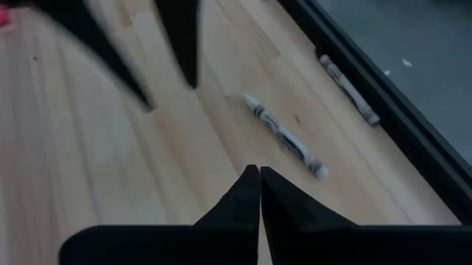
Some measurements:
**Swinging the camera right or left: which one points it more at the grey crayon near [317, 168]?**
right

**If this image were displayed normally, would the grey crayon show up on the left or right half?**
right

